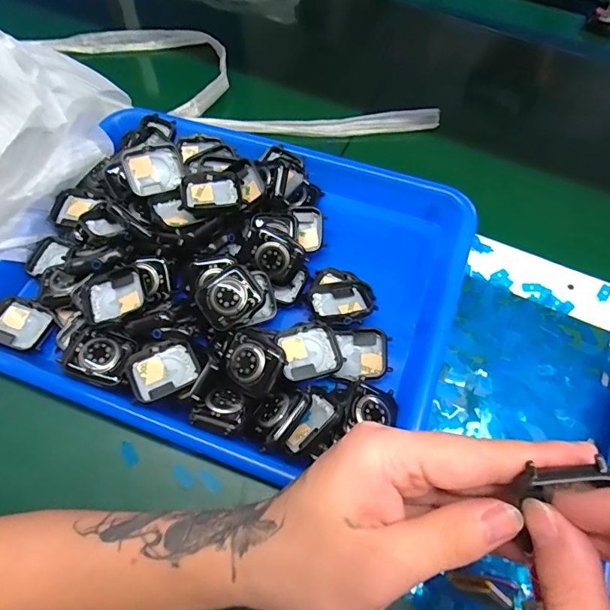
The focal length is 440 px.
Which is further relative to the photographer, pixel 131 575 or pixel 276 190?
pixel 276 190

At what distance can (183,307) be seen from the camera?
12.32 inches

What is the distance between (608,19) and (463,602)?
58.9 centimetres

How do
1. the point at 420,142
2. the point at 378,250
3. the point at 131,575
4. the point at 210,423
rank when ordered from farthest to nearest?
the point at 420,142 > the point at 378,250 > the point at 210,423 > the point at 131,575

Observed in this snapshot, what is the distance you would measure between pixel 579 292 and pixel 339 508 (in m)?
0.273

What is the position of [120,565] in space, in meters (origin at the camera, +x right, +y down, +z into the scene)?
(-0.083, 0.117, 0.199)

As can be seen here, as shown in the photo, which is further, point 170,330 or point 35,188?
point 35,188

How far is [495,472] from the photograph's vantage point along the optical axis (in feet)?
0.542

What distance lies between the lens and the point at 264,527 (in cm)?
18.4

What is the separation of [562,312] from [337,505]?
0.253 m

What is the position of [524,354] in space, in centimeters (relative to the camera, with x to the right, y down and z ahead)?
(15.8, 3.5, 31.6)

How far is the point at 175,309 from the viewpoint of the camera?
306 mm

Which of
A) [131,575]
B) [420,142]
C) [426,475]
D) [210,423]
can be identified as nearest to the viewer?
[426,475]

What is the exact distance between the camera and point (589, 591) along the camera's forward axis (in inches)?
5.67

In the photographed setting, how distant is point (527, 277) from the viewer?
342 mm

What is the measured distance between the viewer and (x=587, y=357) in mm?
314

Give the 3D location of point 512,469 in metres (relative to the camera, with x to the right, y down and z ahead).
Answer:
(0.078, 0.061, 0.165)

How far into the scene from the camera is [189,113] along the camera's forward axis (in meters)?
0.417

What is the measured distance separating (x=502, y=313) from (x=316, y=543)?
0.234m

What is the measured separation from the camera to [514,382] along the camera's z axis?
306mm

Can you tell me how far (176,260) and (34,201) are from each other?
0.124m

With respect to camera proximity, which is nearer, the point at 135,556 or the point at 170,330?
the point at 135,556

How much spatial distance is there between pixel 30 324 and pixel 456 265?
320 mm
